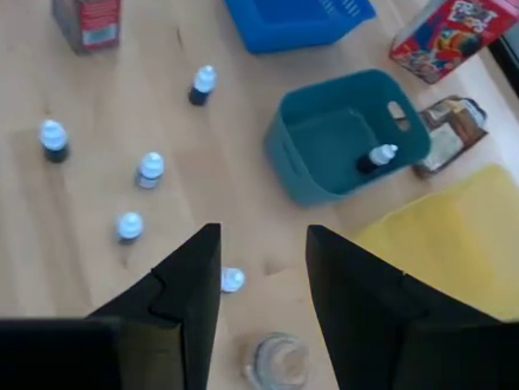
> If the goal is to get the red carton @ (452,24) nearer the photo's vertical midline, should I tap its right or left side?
right
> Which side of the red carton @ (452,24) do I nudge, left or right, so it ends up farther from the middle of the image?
left
